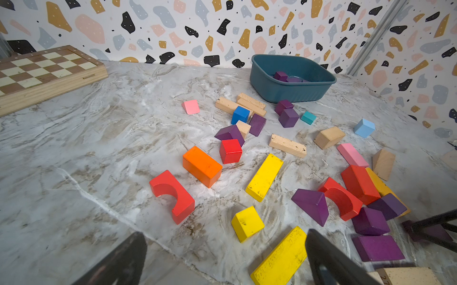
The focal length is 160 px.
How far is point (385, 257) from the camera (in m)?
0.21
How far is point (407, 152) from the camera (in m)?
0.41
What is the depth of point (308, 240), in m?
0.09
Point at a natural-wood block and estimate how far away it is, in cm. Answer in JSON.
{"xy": [384, 157], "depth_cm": 34.5}
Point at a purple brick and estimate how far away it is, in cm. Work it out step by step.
Pixel: (310, 200)
Edges: (306, 212), (323, 193)
Span in the image = sqrt((323 - 306)^2 + (212 - 193)^2) = 25 px
Physical span: about 3.7 cm
Depth = focal length * physical span / span in the image = 160 * 3.7 / 25 = 23.7 cm
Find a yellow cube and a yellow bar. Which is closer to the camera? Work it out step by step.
Yellow cube: at (248, 225), depth: about 19.2 cm
Yellow bar: at (259, 185), depth: about 24.6 cm
Depths: 19.2 < 24.6
Closer to the camera: yellow cube
